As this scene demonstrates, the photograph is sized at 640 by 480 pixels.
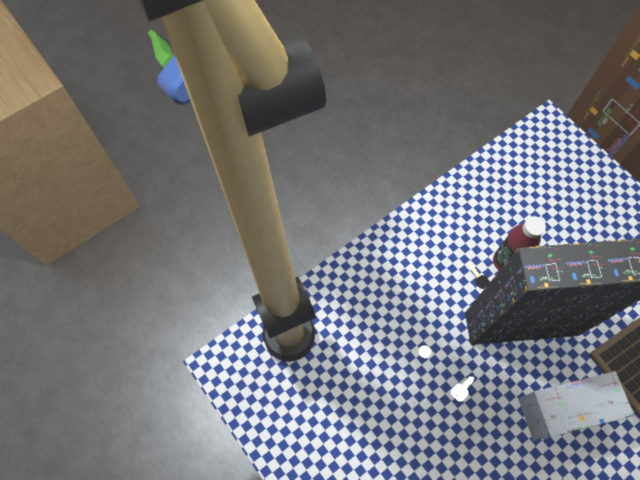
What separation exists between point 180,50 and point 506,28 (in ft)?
6.33

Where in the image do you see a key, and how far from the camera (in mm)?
[461,390], 951 mm

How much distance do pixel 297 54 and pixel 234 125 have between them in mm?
76

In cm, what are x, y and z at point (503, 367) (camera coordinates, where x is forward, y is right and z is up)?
(96.8, 29.7, -20.6)

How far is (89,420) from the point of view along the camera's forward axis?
1.59 metres

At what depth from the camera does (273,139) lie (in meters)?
1.92

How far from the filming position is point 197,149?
190.7cm

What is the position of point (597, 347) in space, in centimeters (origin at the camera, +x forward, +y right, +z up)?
(97.7, 45.3, -17.6)

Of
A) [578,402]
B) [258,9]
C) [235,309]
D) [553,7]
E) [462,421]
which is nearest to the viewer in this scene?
[258,9]

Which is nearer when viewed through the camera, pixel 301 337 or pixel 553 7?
pixel 301 337

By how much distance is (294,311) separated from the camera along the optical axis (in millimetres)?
797

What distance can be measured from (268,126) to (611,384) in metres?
0.68

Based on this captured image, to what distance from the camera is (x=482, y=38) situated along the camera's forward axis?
2.08 m

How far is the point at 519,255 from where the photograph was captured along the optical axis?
729 millimetres

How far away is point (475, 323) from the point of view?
3.090ft

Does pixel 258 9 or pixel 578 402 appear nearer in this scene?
pixel 258 9

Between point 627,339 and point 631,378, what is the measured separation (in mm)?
63

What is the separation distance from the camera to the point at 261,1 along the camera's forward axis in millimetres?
2140
